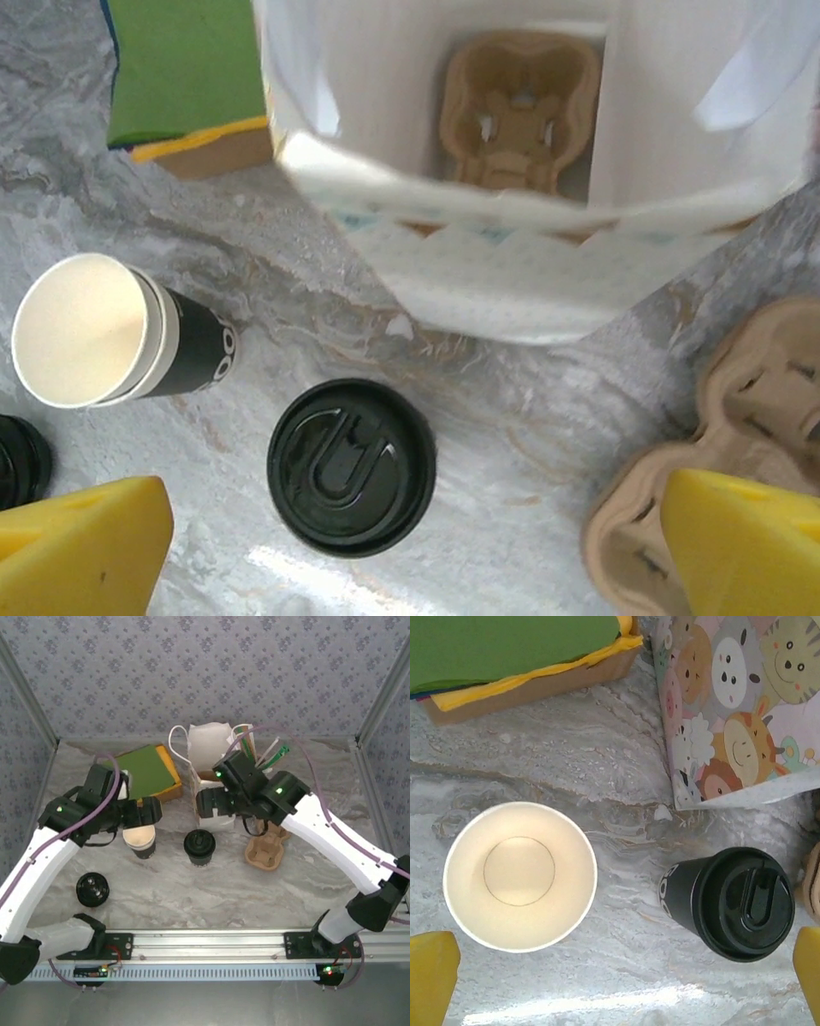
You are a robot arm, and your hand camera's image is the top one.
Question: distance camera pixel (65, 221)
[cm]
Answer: 46

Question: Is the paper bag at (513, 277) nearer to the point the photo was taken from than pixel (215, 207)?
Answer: Yes.

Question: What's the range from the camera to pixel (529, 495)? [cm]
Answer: 34

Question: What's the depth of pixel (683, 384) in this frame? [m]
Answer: 0.33

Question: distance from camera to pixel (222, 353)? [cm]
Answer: 37

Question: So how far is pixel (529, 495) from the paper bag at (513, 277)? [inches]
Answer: 8

